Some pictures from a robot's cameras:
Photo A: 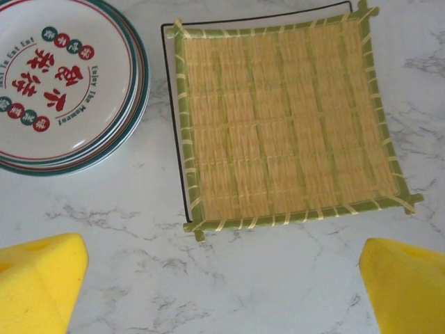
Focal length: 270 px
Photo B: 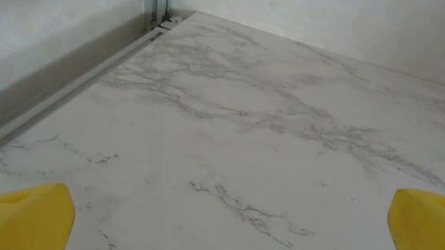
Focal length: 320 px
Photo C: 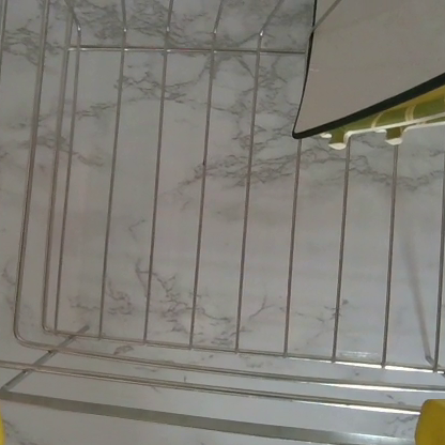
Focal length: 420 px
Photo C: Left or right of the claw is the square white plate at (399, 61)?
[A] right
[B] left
[A]
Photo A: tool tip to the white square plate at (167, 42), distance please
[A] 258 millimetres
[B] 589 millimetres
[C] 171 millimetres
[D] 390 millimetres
[A]
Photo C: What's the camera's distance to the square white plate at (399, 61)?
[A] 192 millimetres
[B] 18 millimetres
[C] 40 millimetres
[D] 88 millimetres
[A]
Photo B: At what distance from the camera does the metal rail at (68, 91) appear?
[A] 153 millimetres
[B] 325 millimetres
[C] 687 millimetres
[B]
